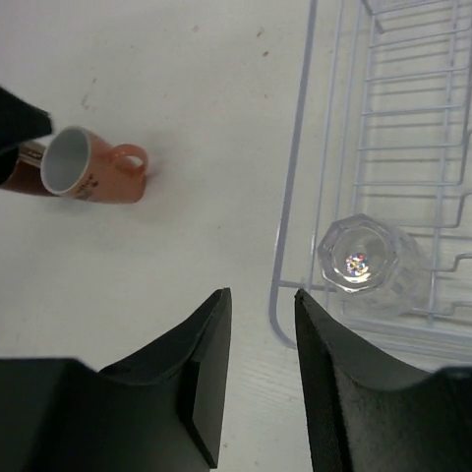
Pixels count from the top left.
Turning the picture a quarter turn counterclockwise, is the dark brown mug at pixel 13,171 then above or below the salmon-pink mug at pixel 115,177?
Answer:
below
If this photo were mirrored by mistake, on which side of the dark brown mug at pixel 13,171 would the salmon-pink mug at pixel 115,177 appear, left or right?
Answer:
left
